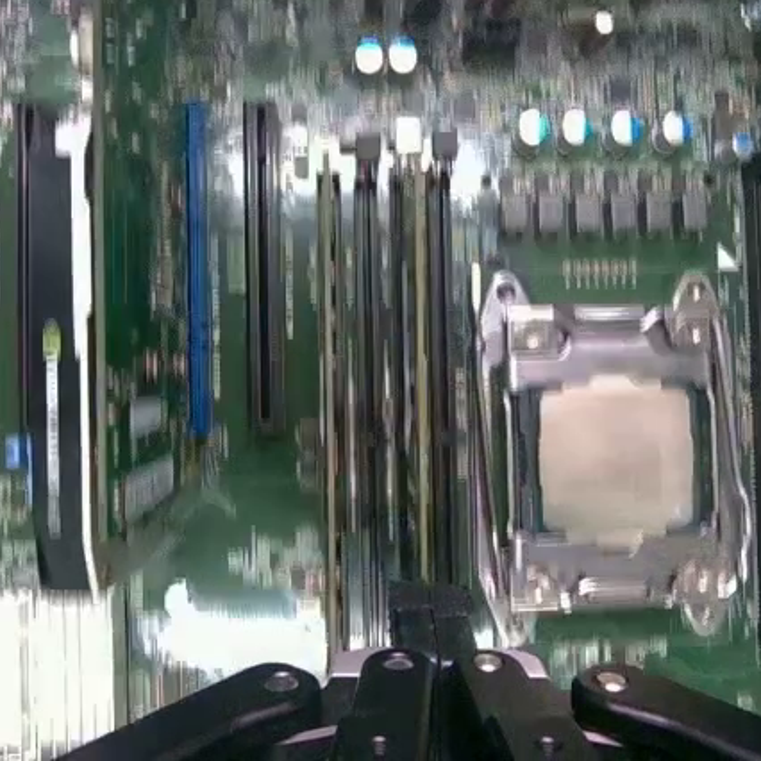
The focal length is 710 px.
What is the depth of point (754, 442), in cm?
20.6
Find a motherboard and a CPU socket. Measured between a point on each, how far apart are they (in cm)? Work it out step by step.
Motherboard: at (404, 242), depth ≈ 20.0 cm
CPU socket: at (618, 506), depth ≈ 19.6 cm
Difference in the image plane ≈ 9.5 cm
Depth difference = 20.0 − 19.6 = 0.4 cm
Straight-line distance = √(difference in the image plane² + depth difference²) = √(9.5² + 0.4²) = 9.5 cm
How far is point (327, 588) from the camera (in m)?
0.197
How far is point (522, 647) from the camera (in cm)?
19.9
